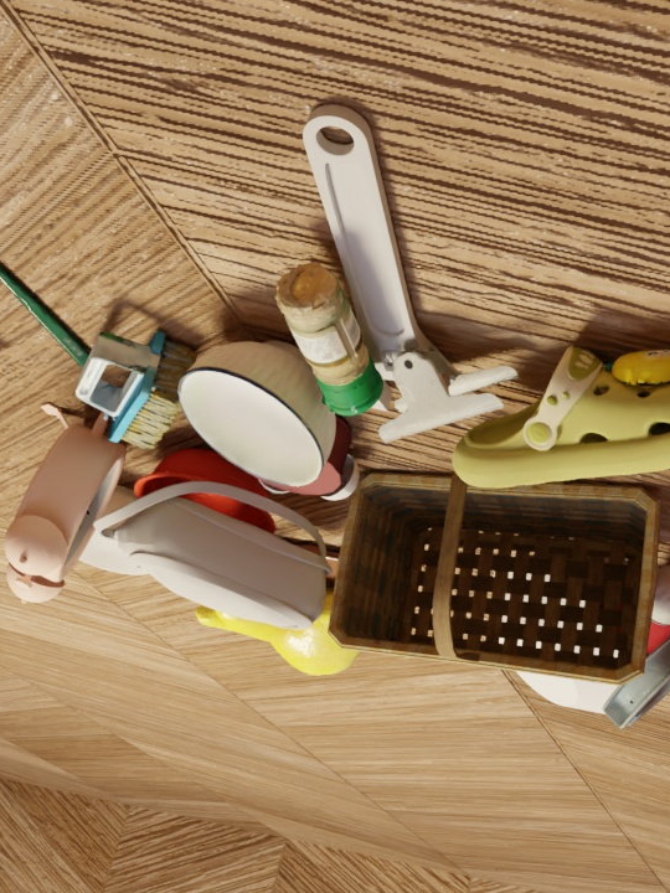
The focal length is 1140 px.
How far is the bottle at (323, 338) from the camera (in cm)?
71.7
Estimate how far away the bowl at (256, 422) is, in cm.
80.7
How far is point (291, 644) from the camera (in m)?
1.14
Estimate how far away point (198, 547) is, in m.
0.98
